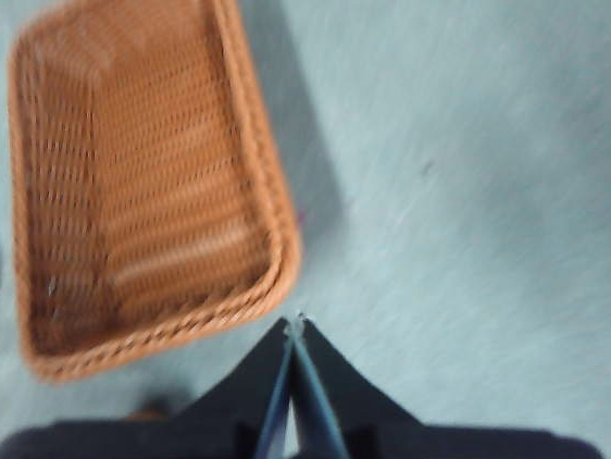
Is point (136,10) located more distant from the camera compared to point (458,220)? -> yes
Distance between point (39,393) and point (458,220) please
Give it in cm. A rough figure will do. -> 33 cm
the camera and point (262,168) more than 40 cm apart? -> no
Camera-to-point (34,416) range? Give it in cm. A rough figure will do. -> 36 cm
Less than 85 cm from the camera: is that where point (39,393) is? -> yes
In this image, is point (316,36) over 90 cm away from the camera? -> no
